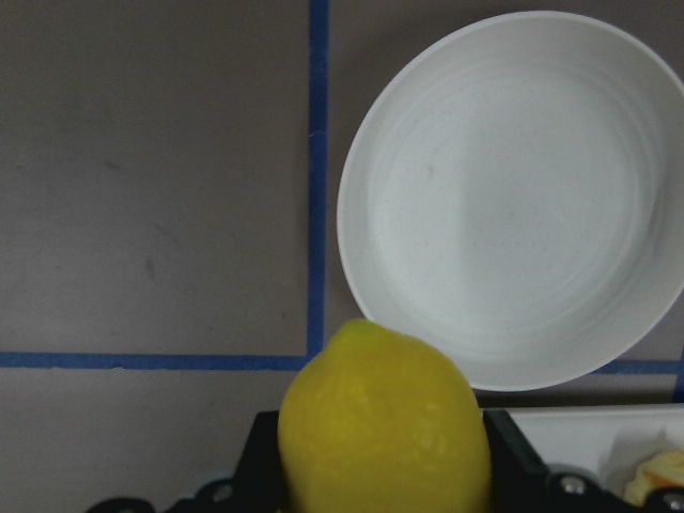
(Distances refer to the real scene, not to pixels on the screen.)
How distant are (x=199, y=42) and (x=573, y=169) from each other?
212 millimetres

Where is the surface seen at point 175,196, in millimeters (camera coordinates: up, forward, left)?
(33, 273, 92)

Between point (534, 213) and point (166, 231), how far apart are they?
20.8cm

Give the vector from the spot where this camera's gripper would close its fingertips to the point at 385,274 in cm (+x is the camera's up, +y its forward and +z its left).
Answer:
(4.8, 12.2, -1.2)

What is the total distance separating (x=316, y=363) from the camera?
6.19 inches

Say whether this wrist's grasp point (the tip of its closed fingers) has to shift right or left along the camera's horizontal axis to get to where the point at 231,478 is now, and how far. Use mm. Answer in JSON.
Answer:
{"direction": "left", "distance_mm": 39}

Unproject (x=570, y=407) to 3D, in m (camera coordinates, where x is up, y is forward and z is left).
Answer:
(-0.096, 0.313, -0.143)

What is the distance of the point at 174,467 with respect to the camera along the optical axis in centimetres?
31.9

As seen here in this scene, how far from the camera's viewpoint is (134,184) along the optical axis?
0.27 meters

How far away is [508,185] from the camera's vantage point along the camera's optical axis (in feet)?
0.91

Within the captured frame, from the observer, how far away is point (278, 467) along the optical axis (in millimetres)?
137

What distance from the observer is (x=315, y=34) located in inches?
10.04

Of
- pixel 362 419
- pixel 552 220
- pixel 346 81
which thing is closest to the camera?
pixel 362 419

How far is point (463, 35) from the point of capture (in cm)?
23.6

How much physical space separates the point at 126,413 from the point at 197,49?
217mm

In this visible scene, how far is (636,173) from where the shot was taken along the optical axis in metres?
0.28

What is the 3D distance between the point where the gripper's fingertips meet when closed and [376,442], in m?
0.03

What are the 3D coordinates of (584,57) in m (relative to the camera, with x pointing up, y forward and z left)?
(0.102, 0.253, -0.123)

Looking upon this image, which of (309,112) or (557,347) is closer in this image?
(309,112)

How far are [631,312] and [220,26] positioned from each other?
27.5 cm

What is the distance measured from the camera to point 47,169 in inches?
10.45

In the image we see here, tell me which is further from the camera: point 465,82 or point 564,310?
point 564,310

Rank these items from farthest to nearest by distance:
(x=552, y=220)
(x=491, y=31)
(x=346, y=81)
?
1. (x=552, y=220)
2. (x=346, y=81)
3. (x=491, y=31)

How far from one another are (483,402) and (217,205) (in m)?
0.20

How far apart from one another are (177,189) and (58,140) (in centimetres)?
6.6

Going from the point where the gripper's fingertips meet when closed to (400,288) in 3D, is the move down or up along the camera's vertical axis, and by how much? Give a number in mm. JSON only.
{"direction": "up", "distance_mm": 40}
